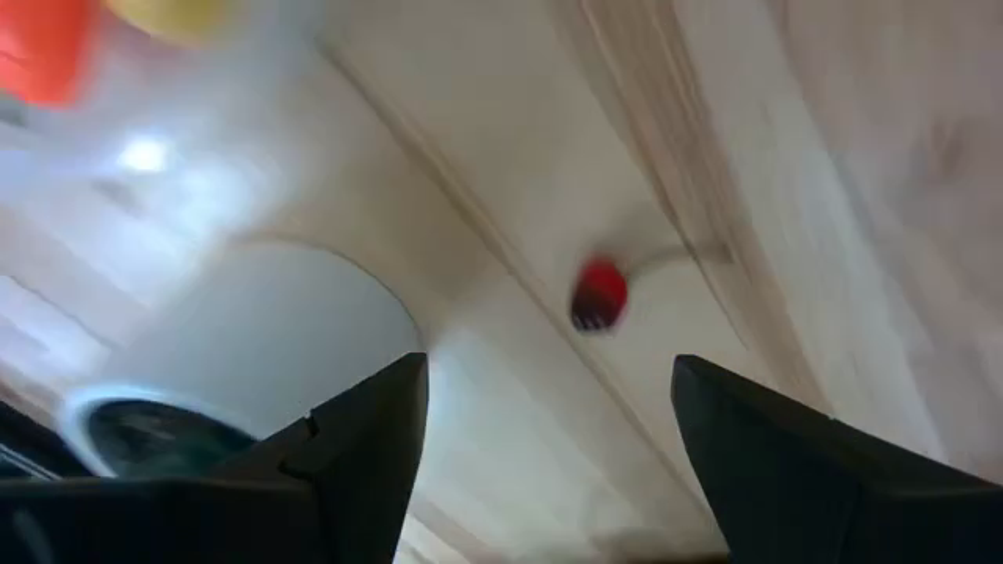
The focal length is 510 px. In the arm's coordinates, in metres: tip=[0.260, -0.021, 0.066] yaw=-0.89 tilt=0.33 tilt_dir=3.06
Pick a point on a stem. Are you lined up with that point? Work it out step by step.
Stem: pixel (599, 293)
Spot straight below the gripper: (589, 212)
Offset right in the picture ≈ 0.007 m
Offset up in the picture ≈ -0.026 m
Picture right, in the arm's axes = (cos(yaw), sin(yaw)) = (cos(-0.89), sin(-0.89)) = (0.629, -0.777)
Picture up, in the arm's axes = (-sin(yaw), cos(yaw)) = (0.777, 0.629)
Move = offset right × picture right + offset up × picture up = 0.007 × (0.629, -0.777) + (-0.026) × (0.777, 0.629) = (-0.016, -0.022) m
Target = tip + move = (0.260, -0.021) + (-0.016, -0.022) = (0.244, -0.043) m
Length of the move = √((-0.016)² + (-0.022)²) = 0.027 m
Lined up (within 0.02 m)? 0.027 ≥ 0.02, so no
